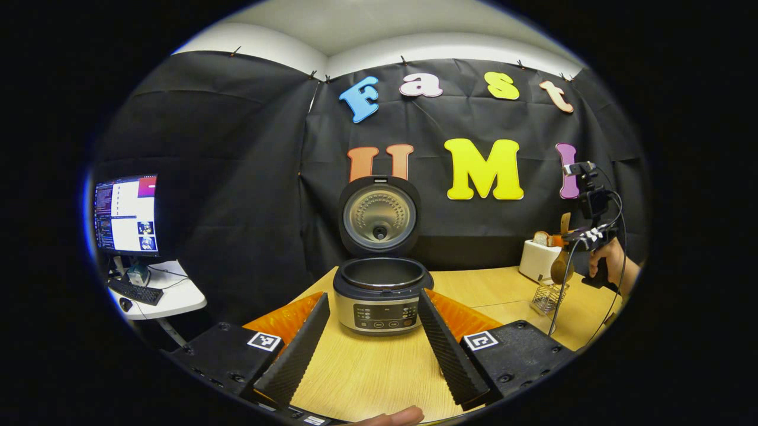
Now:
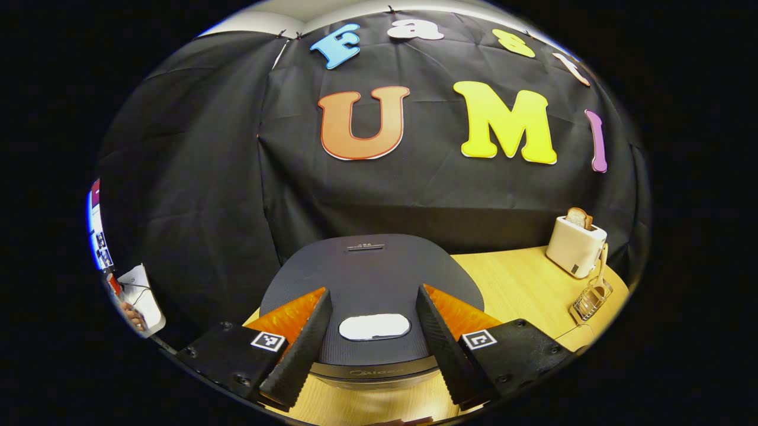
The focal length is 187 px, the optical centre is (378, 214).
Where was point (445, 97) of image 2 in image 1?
[437, 153]
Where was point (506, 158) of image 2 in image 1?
[480, 198]
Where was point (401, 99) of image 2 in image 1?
[407, 155]
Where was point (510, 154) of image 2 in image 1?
[484, 195]
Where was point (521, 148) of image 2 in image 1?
[493, 190]
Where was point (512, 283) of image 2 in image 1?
[483, 288]
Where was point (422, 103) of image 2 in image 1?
[421, 158]
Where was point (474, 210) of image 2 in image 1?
[456, 237]
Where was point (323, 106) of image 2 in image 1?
[351, 157]
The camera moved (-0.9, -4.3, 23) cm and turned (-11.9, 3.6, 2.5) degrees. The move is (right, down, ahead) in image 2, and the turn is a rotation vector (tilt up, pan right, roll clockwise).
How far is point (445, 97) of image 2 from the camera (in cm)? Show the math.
Match in image 1: (437, 153)
Lens distortion: too large to triangulate
Depth ≈ 41.8 cm
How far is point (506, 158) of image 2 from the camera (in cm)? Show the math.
Match in image 1: (480, 198)
Lens distortion: too large to triangulate
Depth ≈ 41.6 cm
